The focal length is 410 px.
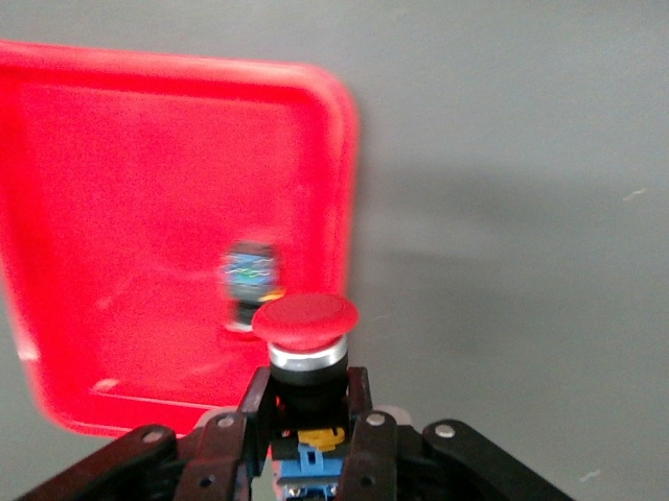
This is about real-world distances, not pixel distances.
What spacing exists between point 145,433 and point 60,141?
28.0cm

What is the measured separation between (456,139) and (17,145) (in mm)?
320

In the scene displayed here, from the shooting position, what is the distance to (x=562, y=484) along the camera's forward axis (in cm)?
40.4

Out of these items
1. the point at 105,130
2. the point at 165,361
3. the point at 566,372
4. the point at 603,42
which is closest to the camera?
the point at 603,42

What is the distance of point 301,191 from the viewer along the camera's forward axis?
303 mm

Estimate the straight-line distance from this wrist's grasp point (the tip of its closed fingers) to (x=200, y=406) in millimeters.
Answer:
276

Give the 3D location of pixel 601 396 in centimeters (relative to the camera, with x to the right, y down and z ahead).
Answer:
(23.6, 12.6, 35.9)

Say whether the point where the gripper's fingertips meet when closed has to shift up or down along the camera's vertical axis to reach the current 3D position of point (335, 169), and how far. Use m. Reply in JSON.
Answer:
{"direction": "up", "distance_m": 0.121}

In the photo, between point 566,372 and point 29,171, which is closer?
point 29,171

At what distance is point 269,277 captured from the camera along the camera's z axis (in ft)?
0.996

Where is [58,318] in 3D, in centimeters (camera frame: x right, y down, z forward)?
(-25.0, 5.7, 35.8)

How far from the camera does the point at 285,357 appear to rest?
0.142 meters

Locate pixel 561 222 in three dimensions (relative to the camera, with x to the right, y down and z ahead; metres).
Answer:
(0.167, -0.024, 0.301)

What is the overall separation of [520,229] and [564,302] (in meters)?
0.077

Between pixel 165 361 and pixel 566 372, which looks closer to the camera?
pixel 566 372

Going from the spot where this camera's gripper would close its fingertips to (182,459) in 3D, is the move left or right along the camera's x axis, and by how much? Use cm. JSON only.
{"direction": "left", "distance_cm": 3.2}

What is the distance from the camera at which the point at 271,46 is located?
267 mm

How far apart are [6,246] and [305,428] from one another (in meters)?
0.304

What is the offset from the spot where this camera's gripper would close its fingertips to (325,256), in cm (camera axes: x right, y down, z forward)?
(0.1, -6.1, 14.8)

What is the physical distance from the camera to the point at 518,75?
0.264m

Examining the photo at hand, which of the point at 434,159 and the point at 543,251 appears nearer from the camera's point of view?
the point at 434,159

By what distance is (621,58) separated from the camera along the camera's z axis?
0.257 meters

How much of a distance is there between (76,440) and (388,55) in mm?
479

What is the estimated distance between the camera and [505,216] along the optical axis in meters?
0.302

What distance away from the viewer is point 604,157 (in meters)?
0.281

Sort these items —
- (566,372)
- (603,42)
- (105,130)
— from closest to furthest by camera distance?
(603,42), (105,130), (566,372)

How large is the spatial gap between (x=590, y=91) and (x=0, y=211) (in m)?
0.425
